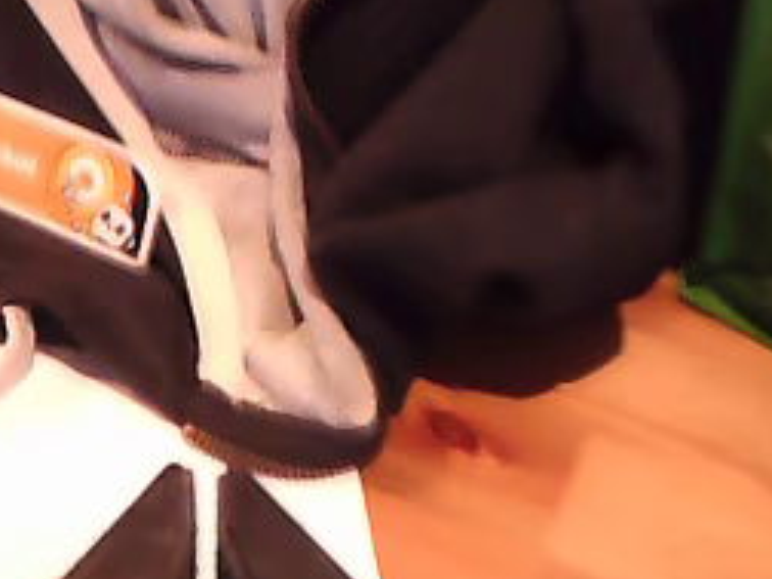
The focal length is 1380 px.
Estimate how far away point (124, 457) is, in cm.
38.8
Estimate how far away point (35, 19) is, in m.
0.471
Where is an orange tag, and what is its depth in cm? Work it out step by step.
Pixel: (35, 166)
Endpoints: (23, 219), (67, 121)
Span in the image = sqrt((67 - 23)^2 + (219 - 121)^2) = 107 px
True span: about 3.7 cm
Depth = focal length * true span / span in the image = 1380 * 3.7 / 107 = 47.7 cm
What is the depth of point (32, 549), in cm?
36.5
